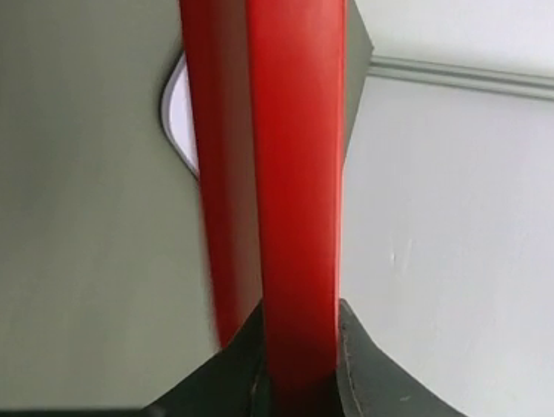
deeper of the point at (x=372, y=137) and the point at (x=45, y=244): The point at (x=372, y=137)
the point at (x=280, y=402) distance from lens: 10 cm
the point at (x=396, y=408) z distance from camera: 8 cm
the point at (x=119, y=276) distance to camera: 47 cm
the point at (x=542, y=186) camera distance: 93 cm
depth of the point at (x=289, y=250): 8 cm
dist the point at (x=396, y=408) to the point at (x=45, y=244): 35 cm
